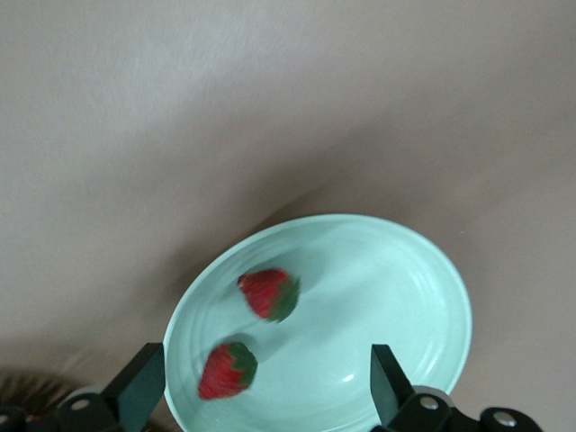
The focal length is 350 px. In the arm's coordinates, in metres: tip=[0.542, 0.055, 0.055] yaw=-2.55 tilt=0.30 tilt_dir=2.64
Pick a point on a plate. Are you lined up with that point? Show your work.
Plate: at (379, 285)
Going straight down, the gripper lands at: (262, 300)
Error right in the image ≈ 0.077 m
Error up in the image ≈ -0.005 m, after correcting for the viewing angle (in raw pixels, the point is above the landing spot)
Image right, in the arm's axes = (cos(yaw), sin(yaw)) = (cos(-2.55), sin(-2.55)) = (-0.830, -0.558)
Image up, in the arm's axes = (-sin(yaw), cos(yaw)) = (0.558, -0.830)
Move = error right · image right + error up · image up = 0.077 · (-0.830, -0.558) + (-0.005) · (0.558, -0.830) = (-0.067, -0.039) m
Target = tip + move = (0.542, 0.055) + (-0.067, -0.039) = (0.475, 0.016) m
Distance to move = √((-0.067)² + (-0.039)²) = 0.078 m
Lined up (within 0.02 m)? 0.078 ≥ 0.02, so no
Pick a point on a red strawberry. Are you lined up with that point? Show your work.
Red strawberry: at (230, 364)
Going straight down, the gripper lands at: (262, 300)
Error right in the image ≈ -0.022 m
Error up in the image ≈ -0.045 m
Image right, in the arm's axes = (cos(yaw), sin(yaw)) = (cos(-2.55), sin(-2.55)) = (-0.830, -0.558)
Image up, in the arm's axes = (-sin(yaw), cos(yaw)) = (0.558, -0.830)
Move = error right · image right + error up · image up = -0.022 · (-0.830, -0.558) + (-0.045) · (0.558, -0.830) = (-0.007, 0.050) m
Target = tip + move = (0.542, 0.055) + (-0.007, 0.050) = (0.535, 0.105) m
Distance to move = √((-0.007)² + 0.050²) = 0.050 m
Lined up (within 0.02 m)? 0.050 ≥ 0.02, so no
